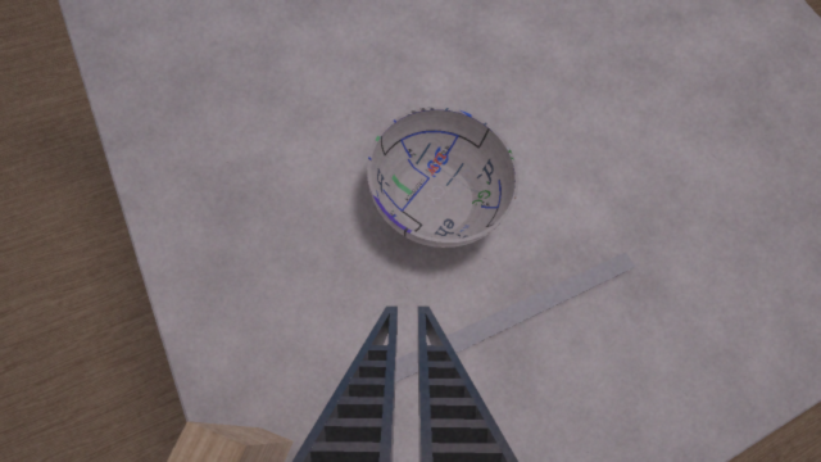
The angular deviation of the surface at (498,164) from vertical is 20°.
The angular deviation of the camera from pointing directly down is 23°.
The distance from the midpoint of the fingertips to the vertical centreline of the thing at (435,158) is 16.4 cm.
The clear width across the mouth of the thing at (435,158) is 11.8 cm.
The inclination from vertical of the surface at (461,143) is 31°.
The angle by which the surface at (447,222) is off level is 1°.
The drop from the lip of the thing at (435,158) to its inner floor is 4.8 cm.
